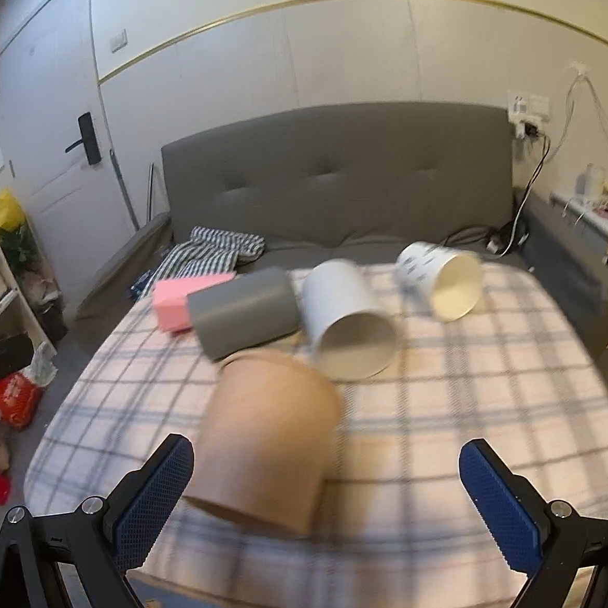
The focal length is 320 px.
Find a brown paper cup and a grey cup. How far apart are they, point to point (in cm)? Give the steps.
Brown paper cup: pixel (269, 439), depth ≈ 15.3 cm
Grey cup: pixel (243, 312), depth ≈ 28.2 cm
Difference in the image plane ≈ 9.1 cm
Depth difference = 28.2 - 15.3 = 12.9 cm
Distance = sqrt(difference in the image plane^2 + depth difference^2) = sqrt(9.1^2 + 12.9^2) = 15.8 cm
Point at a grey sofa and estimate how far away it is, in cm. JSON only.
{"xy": [339, 174], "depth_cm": 84.7}
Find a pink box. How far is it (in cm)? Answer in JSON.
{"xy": [175, 301], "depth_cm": 32.1}
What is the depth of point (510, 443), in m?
0.201
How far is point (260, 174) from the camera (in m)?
0.876
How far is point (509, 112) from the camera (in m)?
0.691
